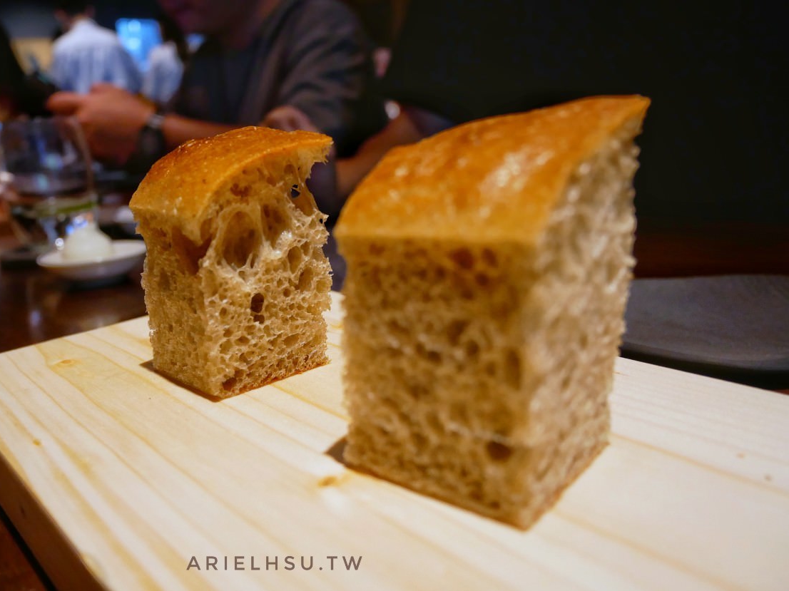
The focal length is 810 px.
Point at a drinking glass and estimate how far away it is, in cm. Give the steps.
Location: (45, 178)
Opposite edges: (31, 120), (60, 247)
Apparent size = √((60 - 31)² + (247 - 120)²) = 130 px
Real size ≈ 10.3 cm
Distance from the camera = focal length · real size / apparent size = 810 · 10.3 / 130 = 64.2 cm
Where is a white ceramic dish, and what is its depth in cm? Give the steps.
Location: (96, 265)
Opposite edges: (38, 264), (144, 256)
Apparent size = √((144 - 38)² + (264 - 256)²) = 106 px
Real size ≈ 7.3 cm
Distance from the camera = focal length · real size / apparent size = 810 · 7.3 / 106 = 55.8 cm
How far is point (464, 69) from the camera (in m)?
0.865
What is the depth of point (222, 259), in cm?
34.4
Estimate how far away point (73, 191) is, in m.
0.636
